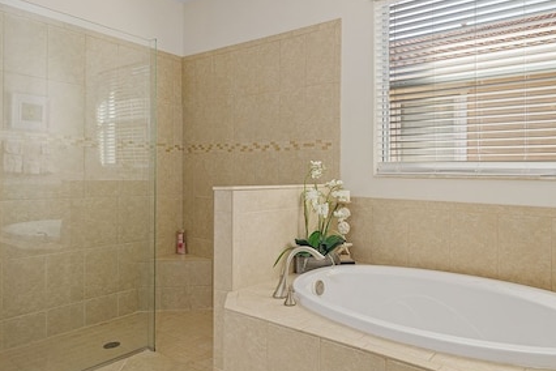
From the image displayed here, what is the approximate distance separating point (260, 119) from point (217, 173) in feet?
2.07

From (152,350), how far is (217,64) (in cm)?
216

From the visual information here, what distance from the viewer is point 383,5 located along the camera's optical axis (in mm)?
2521

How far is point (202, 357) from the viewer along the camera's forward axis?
261 cm

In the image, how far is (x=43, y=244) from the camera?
7.94 feet

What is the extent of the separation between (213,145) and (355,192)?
142cm

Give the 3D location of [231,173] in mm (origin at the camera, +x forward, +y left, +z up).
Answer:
(3419, 354, 98)

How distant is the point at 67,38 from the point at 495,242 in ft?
8.36

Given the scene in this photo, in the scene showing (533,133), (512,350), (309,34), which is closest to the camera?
(512,350)

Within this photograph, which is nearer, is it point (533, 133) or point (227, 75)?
point (533, 133)

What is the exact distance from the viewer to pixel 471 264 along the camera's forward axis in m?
2.15

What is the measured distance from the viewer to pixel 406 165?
2.44 metres

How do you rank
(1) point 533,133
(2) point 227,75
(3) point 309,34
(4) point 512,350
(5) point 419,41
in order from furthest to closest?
(2) point 227,75 → (3) point 309,34 → (5) point 419,41 → (1) point 533,133 → (4) point 512,350

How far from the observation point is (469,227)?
216 centimetres

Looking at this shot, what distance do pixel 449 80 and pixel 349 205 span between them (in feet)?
3.07

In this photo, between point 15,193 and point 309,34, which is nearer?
point 15,193

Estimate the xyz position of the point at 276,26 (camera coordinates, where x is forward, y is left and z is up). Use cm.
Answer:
(306, 0, 113)

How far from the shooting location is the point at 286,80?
9.81 ft

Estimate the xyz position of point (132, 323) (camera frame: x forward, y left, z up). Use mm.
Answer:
(2743, 888, -853)

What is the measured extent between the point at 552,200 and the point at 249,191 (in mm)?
1450

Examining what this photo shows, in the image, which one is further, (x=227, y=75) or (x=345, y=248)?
(x=227, y=75)

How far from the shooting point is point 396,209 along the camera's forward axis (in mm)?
2441

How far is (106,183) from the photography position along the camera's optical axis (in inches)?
104
